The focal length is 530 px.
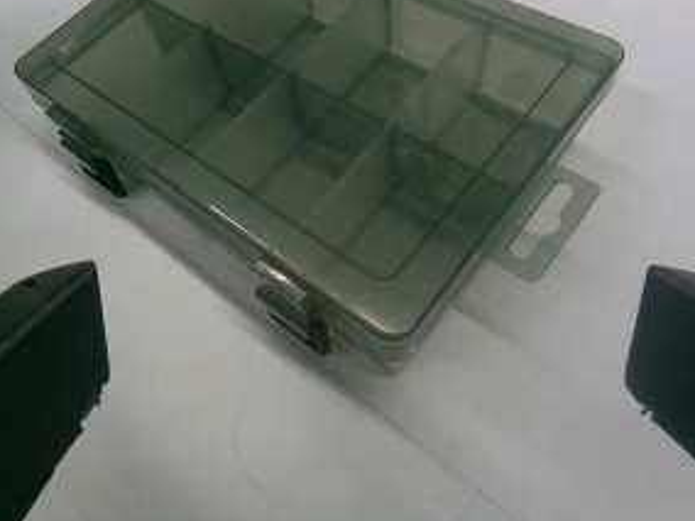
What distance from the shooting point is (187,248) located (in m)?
0.220

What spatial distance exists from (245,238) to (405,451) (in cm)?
8.7

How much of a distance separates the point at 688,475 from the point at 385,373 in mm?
96

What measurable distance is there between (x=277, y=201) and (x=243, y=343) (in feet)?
0.205

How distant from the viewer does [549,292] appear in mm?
197

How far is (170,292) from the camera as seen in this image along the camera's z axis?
212 millimetres

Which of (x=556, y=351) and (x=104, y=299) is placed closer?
(x=556, y=351)

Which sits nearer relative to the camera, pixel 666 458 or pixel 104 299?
pixel 666 458

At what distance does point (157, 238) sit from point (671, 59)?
0.236 m

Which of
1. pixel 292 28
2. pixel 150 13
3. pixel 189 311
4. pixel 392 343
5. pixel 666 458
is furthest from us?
pixel 292 28

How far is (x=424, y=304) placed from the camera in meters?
0.148

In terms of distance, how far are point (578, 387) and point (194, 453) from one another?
0.133m

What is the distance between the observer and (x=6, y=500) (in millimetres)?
62

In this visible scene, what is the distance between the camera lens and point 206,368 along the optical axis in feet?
0.646

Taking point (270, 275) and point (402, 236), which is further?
point (402, 236)

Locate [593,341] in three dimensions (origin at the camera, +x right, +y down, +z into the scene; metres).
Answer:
(0.084, 0.028, 0.188)

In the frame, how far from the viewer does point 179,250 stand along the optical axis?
0.220 m

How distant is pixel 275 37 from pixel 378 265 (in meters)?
0.155

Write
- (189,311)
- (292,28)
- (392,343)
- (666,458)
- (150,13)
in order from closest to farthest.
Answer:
(392,343) < (666,458) < (189,311) < (150,13) < (292,28)

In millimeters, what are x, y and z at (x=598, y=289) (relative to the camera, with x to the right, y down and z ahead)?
(90, 10, 196)

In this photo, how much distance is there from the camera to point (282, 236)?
16.3 cm

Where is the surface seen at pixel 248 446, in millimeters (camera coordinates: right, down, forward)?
(-35, 65, 183)

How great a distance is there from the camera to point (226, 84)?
0.245 metres
